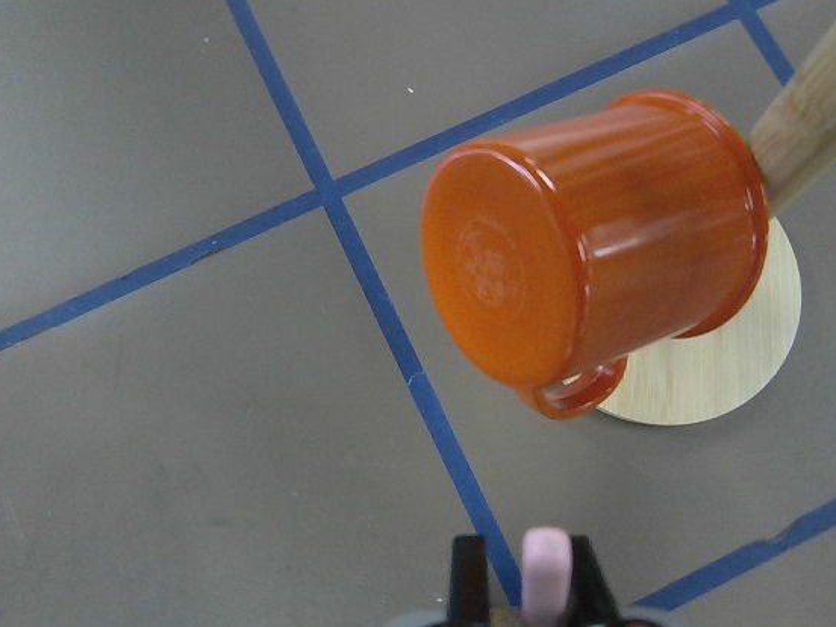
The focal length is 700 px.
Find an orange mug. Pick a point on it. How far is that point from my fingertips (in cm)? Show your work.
Where the fingertips would meet: at (519, 579), depth ≈ 16.0 cm
Orange mug: at (591, 238), depth ≈ 16.1 cm
Forward = object depth − fingertip depth = 16.1 − 16.0 = 0.1 cm
Right of the fingertips ≈ 1.6 cm
Down from the fingertips ≈ -7.8 cm
Distance = √(forward² + right² + down²) = √(0.1² + 1.6² + (-7.8)²) = 8.0 cm
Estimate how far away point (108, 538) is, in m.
0.32
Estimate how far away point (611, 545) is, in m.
0.31
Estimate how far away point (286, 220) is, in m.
0.35
